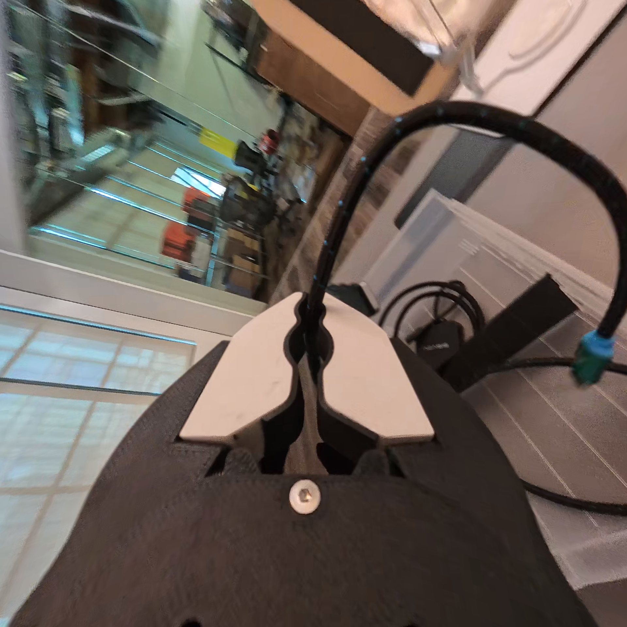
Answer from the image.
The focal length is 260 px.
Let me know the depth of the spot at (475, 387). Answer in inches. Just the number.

11.4

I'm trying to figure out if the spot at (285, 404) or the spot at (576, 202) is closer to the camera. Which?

spot at (285, 404)

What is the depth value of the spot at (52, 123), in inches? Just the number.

113.7

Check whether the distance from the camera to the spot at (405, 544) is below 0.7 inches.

No

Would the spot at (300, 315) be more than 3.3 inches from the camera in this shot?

Yes

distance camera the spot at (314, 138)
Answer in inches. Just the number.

112.9

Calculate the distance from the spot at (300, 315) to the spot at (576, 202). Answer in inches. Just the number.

12.6

